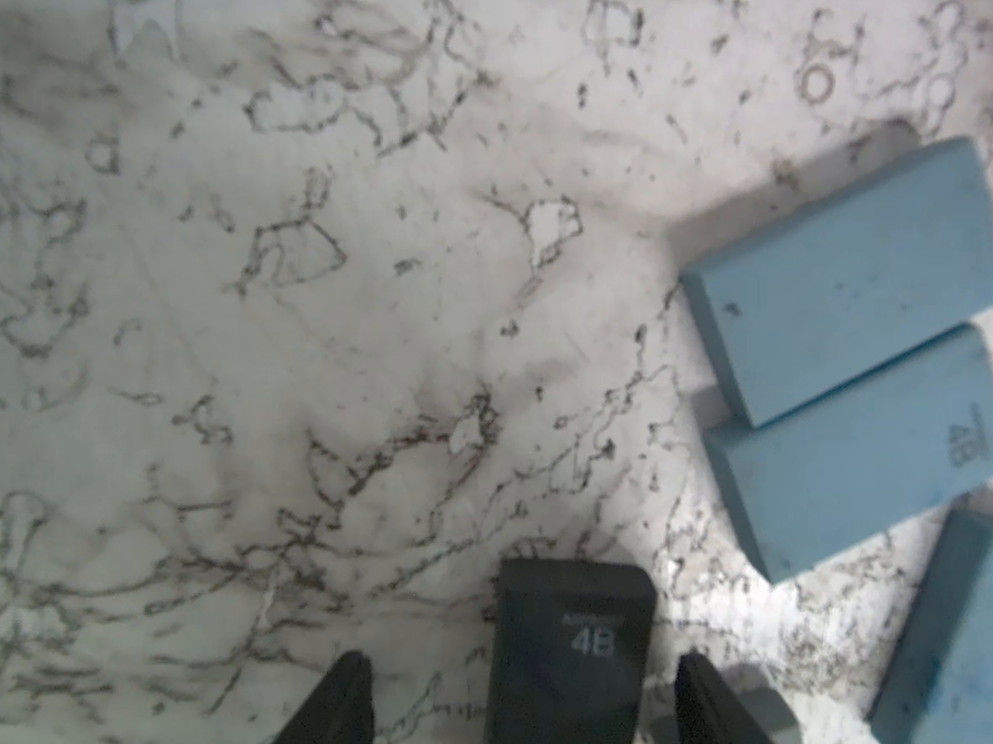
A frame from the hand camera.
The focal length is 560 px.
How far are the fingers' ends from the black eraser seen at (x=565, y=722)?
I'd put it at 0.011 m.

